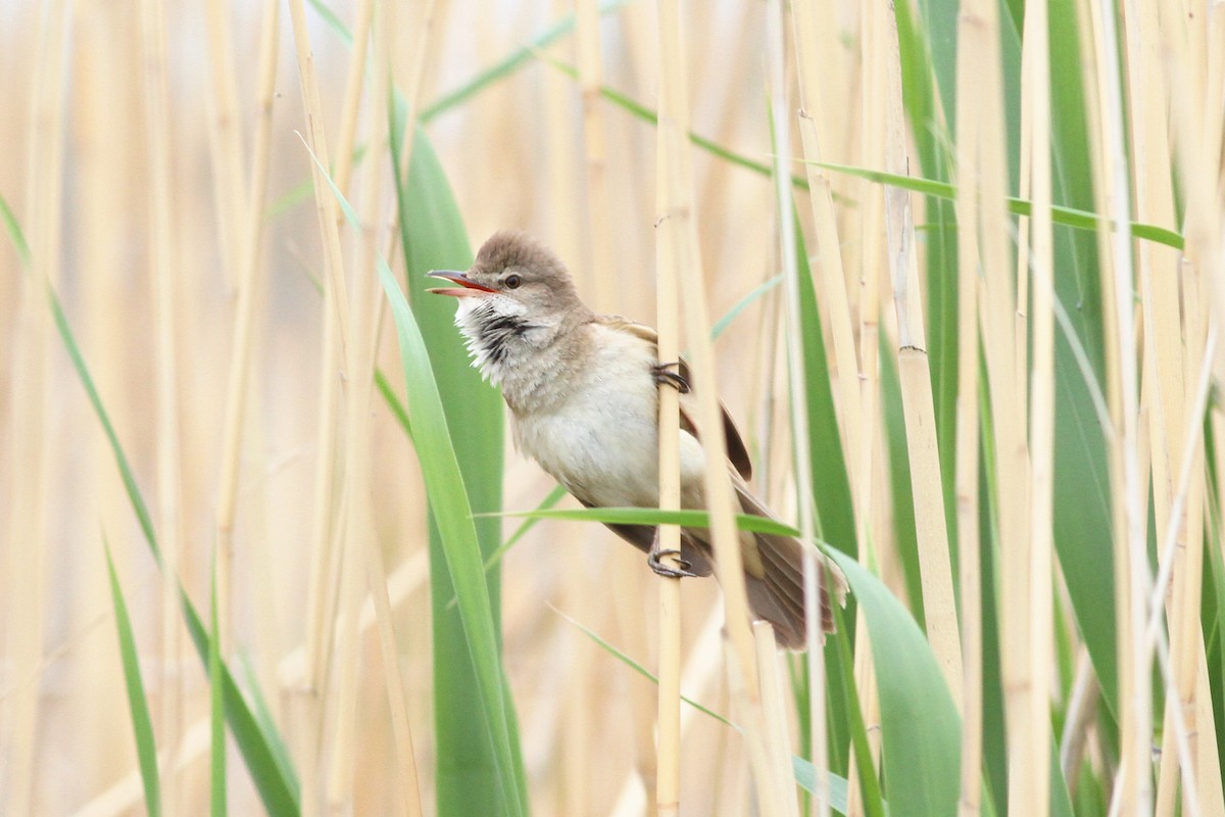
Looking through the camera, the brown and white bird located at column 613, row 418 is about 58.4cm away.
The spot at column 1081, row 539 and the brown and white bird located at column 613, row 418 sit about 15.8cm from each other.
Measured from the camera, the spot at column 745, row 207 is 79.0cm away.
